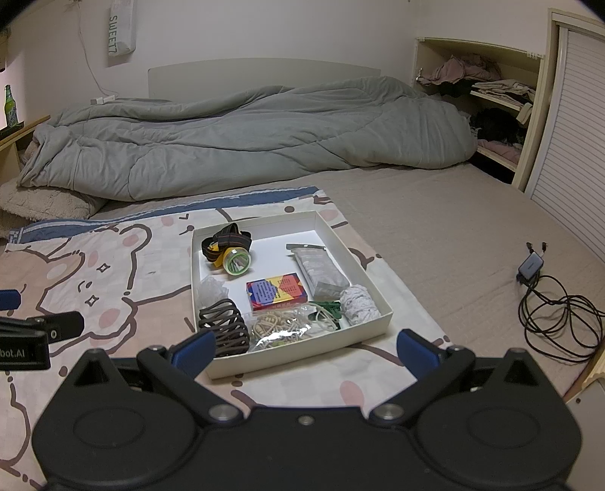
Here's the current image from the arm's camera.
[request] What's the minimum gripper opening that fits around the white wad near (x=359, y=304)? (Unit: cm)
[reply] Around 4.9 centimetres across.
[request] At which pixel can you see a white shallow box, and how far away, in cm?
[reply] (x=368, y=281), 44.8 centimetres
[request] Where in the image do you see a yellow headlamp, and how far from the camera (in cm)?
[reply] (x=230, y=253), 48.2 centimetres
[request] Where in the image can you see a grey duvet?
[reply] (x=246, y=139)
